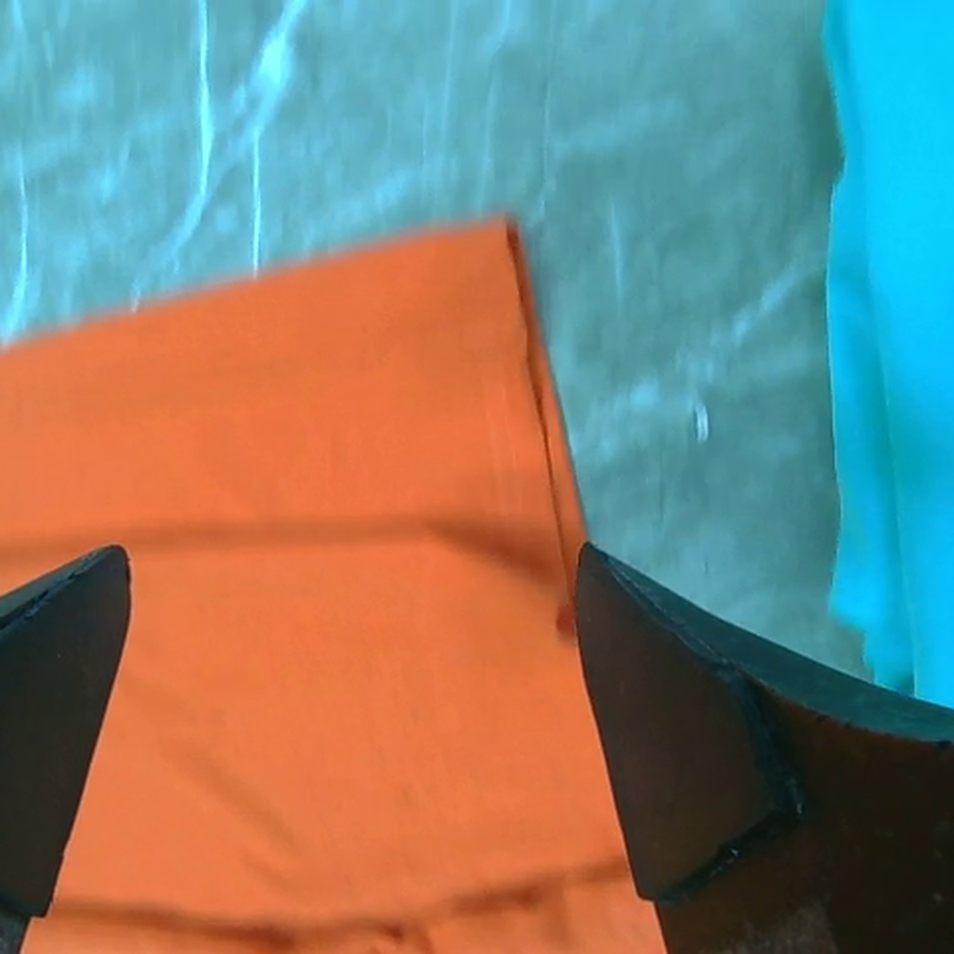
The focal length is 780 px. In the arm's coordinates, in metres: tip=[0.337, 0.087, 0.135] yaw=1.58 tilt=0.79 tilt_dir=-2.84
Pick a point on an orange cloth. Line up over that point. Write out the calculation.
Orange cloth: at (348, 760)
Spot straight below the gripper: (466, 483)
Gap right in the picture ≈ -0.043 m
Gap up in the picture ≈ -0.107 m
Picture right, in the arm's axes = (cos(yaw), sin(yaw)) = (cos(1.58), sin(1.58)) = (-0.009, 1.000)
Picture up, in the arm's axes = (-sin(yaw), cos(yaw)) = (-1.000, -0.009)
Move = gap right * picture right + gap up * picture up = -0.043 * (-0.009, 1.000) + (-0.107) * (-1.000, -0.009) = (0.107, -0.042) m
Target = tip + move = (0.337, 0.087) + (0.107, -0.042) = (0.444, 0.045) m
Length of the move = sqrt(0.107^2 + (-0.042)^2) = 0.115 m
Already lined up (within 0.02 m)? 0.115 >= 0.02, so no
